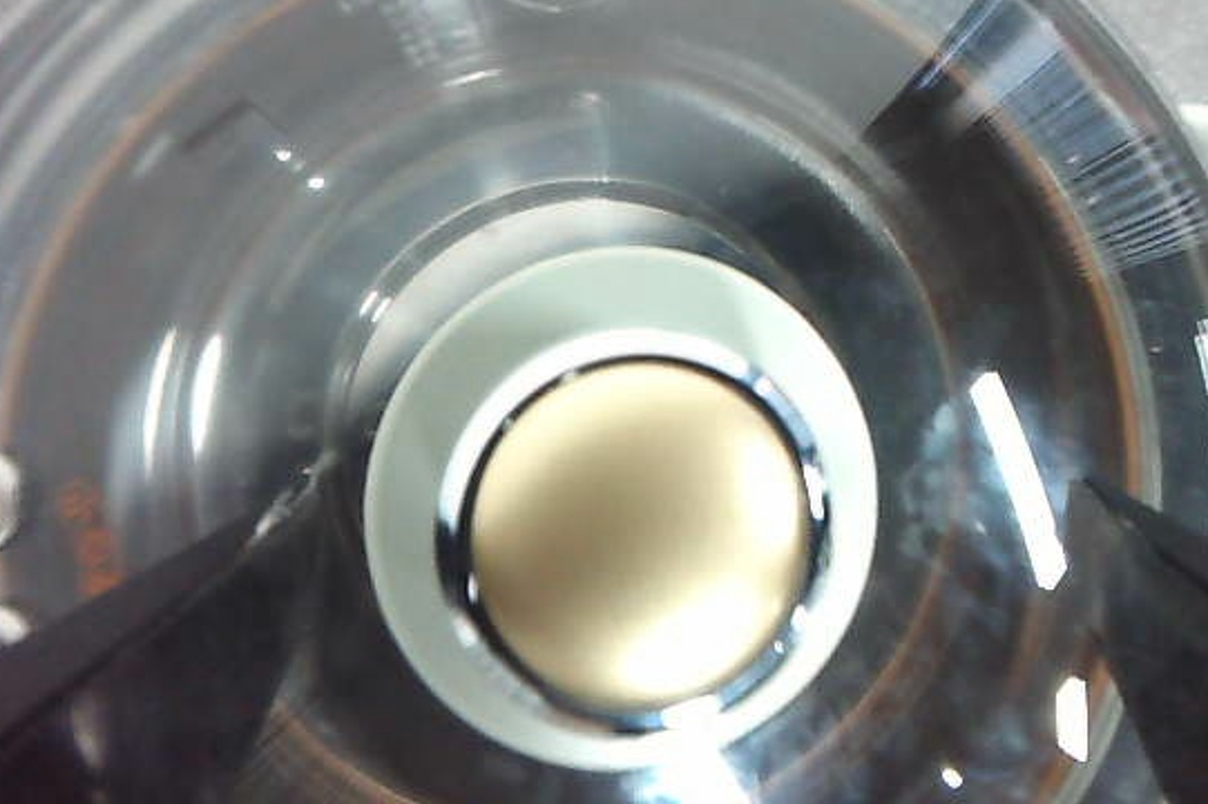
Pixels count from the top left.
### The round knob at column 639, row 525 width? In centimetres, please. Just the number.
3.8

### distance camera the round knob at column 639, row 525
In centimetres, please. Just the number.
11.6

